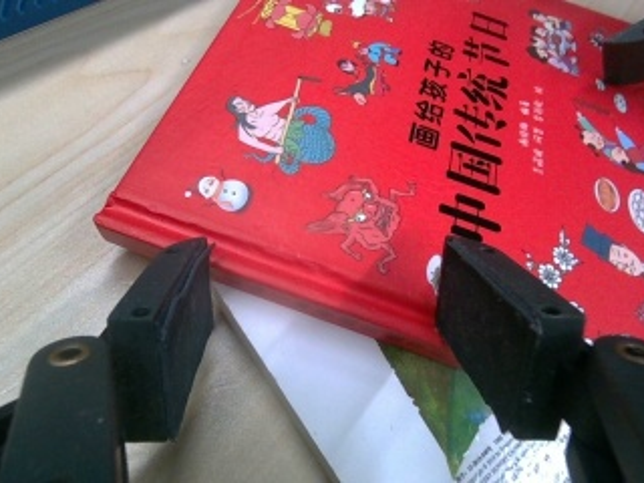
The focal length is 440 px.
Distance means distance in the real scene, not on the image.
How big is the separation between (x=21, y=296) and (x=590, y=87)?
0.677 feet

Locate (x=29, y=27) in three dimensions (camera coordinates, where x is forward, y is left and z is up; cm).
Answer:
(14.8, 10.6, 7.8)

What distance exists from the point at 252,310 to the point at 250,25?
10.7cm

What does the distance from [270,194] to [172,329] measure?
4.7 centimetres

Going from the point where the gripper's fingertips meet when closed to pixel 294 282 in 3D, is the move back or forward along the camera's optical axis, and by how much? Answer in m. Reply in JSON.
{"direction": "back", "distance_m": 0.019}

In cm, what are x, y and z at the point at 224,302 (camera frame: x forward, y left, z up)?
(9.8, 2.2, -1.4)

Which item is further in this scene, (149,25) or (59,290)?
(149,25)

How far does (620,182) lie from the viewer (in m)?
0.143

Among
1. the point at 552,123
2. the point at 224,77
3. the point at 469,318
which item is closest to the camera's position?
the point at 469,318

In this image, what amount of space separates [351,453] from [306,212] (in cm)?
5.8

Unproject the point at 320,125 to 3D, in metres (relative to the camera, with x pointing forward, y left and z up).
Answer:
(0.125, 0.001, 0.033)

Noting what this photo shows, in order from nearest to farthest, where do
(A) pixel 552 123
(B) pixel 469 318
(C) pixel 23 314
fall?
(B) pixel 469 318, (C) pixel 23 314, (A) pixel 552 123

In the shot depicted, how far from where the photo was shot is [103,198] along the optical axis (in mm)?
126

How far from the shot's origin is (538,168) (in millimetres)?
137

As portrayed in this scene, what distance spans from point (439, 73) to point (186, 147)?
0.320ft

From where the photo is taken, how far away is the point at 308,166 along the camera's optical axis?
114 millimetres

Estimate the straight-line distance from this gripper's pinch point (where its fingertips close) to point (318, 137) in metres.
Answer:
0.037

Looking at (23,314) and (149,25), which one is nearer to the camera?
(23,314)

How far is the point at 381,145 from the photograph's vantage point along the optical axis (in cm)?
12.6

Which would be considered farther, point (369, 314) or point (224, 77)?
point (224, 77)

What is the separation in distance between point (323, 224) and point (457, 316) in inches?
1.41

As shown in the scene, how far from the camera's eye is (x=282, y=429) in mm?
110

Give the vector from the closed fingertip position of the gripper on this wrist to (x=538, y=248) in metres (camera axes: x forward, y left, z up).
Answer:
(0.001, -0.055, 0.006)

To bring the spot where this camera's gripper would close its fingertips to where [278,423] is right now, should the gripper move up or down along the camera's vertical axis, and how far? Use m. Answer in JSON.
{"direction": "down", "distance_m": 0.039}

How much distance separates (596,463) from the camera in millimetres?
62

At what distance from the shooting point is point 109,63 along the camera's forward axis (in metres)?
0.152

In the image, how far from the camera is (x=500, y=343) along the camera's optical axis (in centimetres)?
7.5
